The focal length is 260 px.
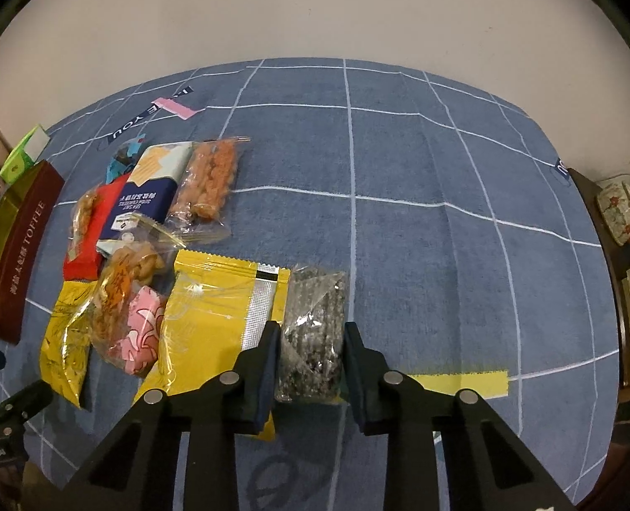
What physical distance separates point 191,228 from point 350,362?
0.132 m

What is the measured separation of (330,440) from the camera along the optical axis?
0.110 metres

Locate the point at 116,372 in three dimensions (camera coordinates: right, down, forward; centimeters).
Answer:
(-13.3, 7.7, 12.1)

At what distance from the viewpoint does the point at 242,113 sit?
23.7cm

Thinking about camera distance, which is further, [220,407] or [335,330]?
[335,330]

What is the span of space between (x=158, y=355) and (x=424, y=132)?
11.33 inches

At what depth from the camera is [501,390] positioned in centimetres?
11.6

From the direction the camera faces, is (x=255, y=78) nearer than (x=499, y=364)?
No

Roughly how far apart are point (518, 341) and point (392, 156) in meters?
0.179

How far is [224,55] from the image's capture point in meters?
0.309

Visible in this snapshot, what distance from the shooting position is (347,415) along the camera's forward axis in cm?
11.7

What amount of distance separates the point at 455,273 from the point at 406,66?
34.8 cm

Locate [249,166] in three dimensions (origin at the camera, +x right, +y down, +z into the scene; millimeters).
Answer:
(-53, -74, 198)

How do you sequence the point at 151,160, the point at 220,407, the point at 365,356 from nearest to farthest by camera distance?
the point at 220,407
the point at 365,356
the point at 151,160

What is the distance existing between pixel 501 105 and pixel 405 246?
0.361 m

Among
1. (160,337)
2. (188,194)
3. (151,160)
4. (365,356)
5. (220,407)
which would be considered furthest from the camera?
(151,160)

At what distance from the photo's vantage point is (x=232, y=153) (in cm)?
18.4

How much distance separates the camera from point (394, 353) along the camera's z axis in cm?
13.3

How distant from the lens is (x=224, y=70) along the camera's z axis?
30.5 centimetres

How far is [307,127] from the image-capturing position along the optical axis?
221 mm

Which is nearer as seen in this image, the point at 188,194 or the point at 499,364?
the point at 499,364

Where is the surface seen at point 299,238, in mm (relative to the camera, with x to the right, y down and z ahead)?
(-10, -11, 167)

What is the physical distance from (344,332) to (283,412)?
0.197ft
